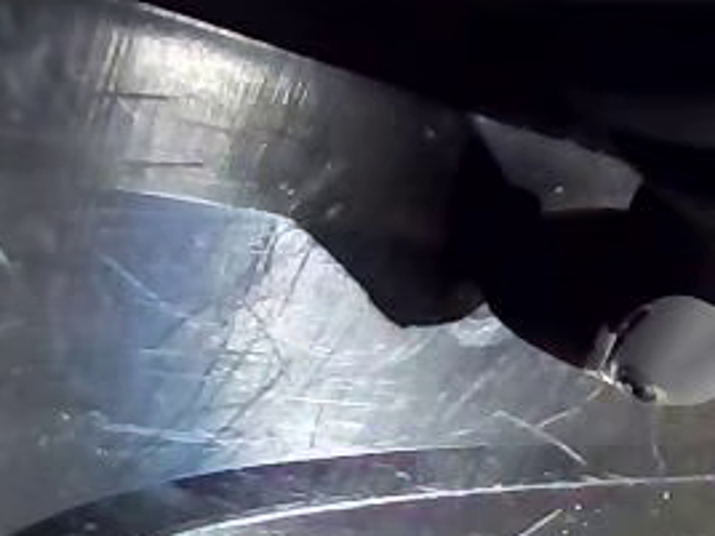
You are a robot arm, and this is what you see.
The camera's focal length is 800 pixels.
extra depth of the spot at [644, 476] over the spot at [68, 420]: 3 cm
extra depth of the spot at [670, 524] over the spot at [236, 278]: 3 cm
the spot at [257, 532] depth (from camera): 10 cm
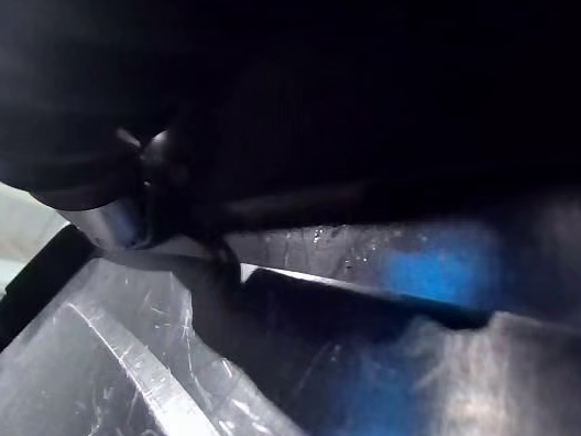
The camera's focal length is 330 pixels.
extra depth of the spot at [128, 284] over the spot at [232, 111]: 5 cm
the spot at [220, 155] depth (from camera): 7 cm
